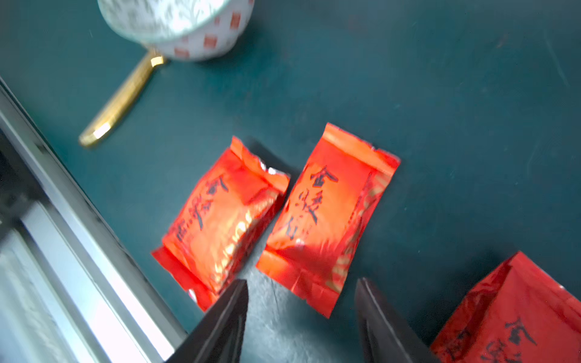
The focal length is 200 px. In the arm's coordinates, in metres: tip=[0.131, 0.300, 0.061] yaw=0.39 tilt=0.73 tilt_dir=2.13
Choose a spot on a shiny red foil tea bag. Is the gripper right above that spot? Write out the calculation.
Shiny red foil tea bag: at (234, 202)
Spot straight below the gripper: (303, 279)
Gap right in the picture ≈ -0.044 m
Gap up in the picture ≈ 0.044 m
Picture right, in the arm's axes = (cos(yaw), sin(yaw)) = (cos(0.39), sin(0.39)) = (0.925, 0.380)
Picture up, in the arm's axes = (-sin(yaw), cos(yaw)) = (-0.380, 0.925)
Move = gap right × picture right + gap up × picture up = -0.044 × (0.925, 0.380) + 0.044 × (-0.380, 0.925) = (-0.057, 0.024) m
New position = tip + move = (0.131, 0.300) + (-0.057, 0.024) = (0.074, 0.324) m
Distance to move = √((-0.057)² + 0.024²) = 0.062 m
Lined up (within 0.02 m)? 0.062 ≥ 0.02, so no
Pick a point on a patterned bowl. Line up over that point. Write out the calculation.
Patterned bowl: at (192, 29)
Spot straight below the gripper: (303, 279)
Gap right in the picture ≈ -0.067 m
Gap up in the picture ≈ 0.144 m
Picture right, in the arm's axes = (cos(yaw), sin(yaw)) = (cos(0.39), sin(0.39)) = (0.925, 0.380)
Picture up, in the arm's axes = (-sin(yaw), cos(yaw)) = (-0.380, 0.925)
Move = gap right × picture right + gap up × picture up = -0.067 × (0.925, 0.380) + 0.144 × (-0.380, 0.925) = (-0.117, 0.108) m
New position = tip + move = (0.131, 0.300) + (-0.117, 0.108) = (0.014, 0.408) m
Distance to move = √((-0.117)² + 0.108²) = 0.159 m
Lined up to begin with (within 0.02 m)? 0.159 ≥ 0.02, so no
